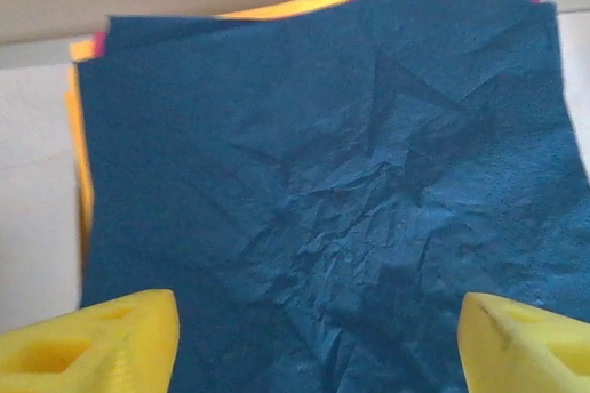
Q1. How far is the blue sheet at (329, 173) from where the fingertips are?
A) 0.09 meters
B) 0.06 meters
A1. A)

